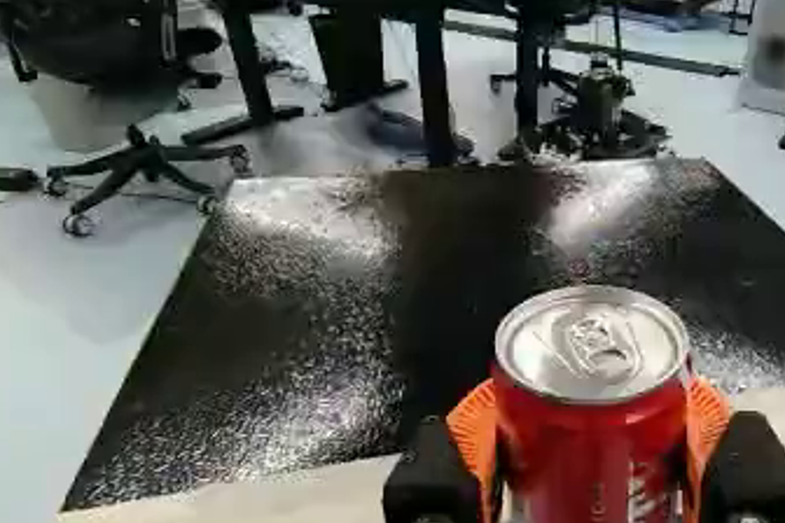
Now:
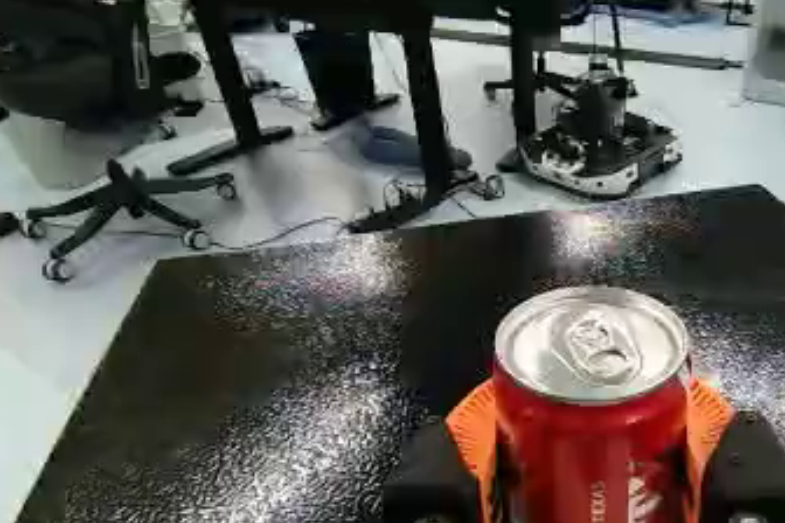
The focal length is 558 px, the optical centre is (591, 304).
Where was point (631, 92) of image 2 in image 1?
[629, 91]
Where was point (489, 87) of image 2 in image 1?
[494, 79]
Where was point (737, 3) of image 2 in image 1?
[741, 12]
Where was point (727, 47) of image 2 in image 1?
[728, 55]
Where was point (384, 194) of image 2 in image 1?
[388, 175]
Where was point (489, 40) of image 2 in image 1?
[496, 35]
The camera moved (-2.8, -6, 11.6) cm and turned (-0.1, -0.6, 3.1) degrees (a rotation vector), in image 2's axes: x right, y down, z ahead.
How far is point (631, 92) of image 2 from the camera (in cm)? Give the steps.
Same point in image 1: (629, 91)
Lens distortion: small
Corrected for the turn = (629, 91) rotated by (0.1, 0.6, -3.1) degrees = (623, 88)
Shift in x = 623 - 631 = -8 px, too small to triangulate
Estimated depth ≈ 227.3 cm
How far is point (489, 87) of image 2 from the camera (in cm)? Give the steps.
Same point in image 1: (494, 79)
Lens distortion: small
Corrected for the turn = (494, 79) rotated by (0.1, 0.6, -3.1) degrees = (488, 84)
Shift in y = 84 - 87 = -3 px, too small to triangulate
Estimated depth ≈ 334.5 cm
